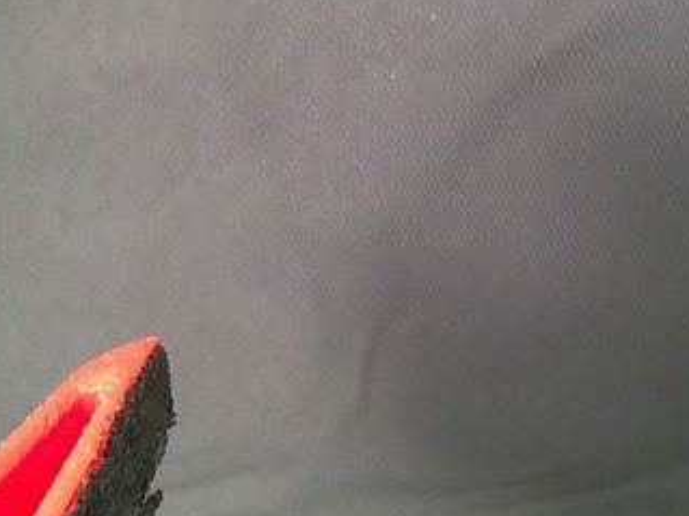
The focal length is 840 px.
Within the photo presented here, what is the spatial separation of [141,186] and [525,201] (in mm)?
86

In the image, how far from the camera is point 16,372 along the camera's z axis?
0.701 feet

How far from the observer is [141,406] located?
0.297 feet

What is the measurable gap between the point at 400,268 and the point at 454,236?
0.01 m

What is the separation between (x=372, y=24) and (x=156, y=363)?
98 mm

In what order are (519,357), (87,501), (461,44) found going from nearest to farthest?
(87,501) < (461,44) < (519,357)

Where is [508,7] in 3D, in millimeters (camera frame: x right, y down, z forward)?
(33, -51, 163)

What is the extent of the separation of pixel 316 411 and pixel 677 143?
0.10 metres

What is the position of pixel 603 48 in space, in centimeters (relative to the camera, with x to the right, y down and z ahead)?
(5.2, -4.2, 16.2)

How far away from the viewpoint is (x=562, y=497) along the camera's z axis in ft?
0.65

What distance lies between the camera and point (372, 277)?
188 mm

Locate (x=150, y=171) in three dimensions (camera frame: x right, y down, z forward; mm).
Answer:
(-44, -20, 190)

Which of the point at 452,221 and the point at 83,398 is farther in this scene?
the point at 452,221

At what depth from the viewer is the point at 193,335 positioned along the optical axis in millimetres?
201

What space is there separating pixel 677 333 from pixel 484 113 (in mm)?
63

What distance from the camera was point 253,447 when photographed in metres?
0.21

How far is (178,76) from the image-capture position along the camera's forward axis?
7.12 inches

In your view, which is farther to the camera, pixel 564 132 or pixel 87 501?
pixel 564 132

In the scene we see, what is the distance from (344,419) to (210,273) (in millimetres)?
47

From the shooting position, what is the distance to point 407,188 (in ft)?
0.59

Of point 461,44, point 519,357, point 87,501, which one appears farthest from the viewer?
point 519,357

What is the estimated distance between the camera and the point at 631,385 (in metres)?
0.18
